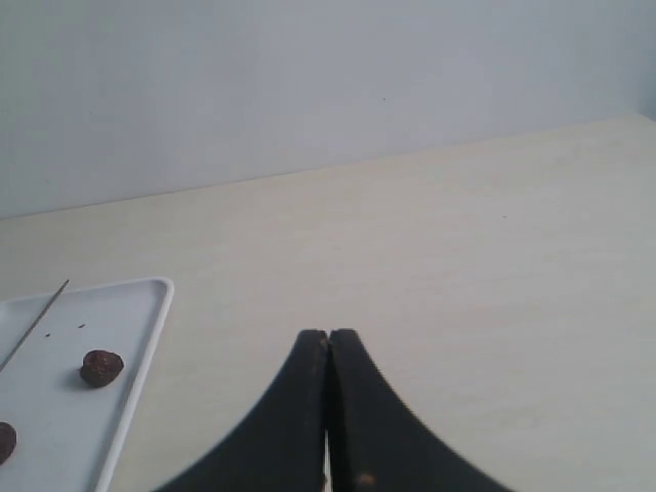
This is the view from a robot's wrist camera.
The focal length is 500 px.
how far is the tray at column 134, row 309 in front of gripper along the direction its pointing
about 31.3 centimetres
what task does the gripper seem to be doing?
picking up a small item
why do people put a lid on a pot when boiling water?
It traps heat so the water boils faster.
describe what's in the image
A dark gripper reaches over a pale wood-look tabletop, with a light grey tray at the left holding small dark brown lumps and a thin stick, and a plain pale wall behind.
How far forward is the date at column 100, row 367, measured from the fingertips along where the gripper points?
about 22.3 centimetres
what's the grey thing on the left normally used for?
holding small items
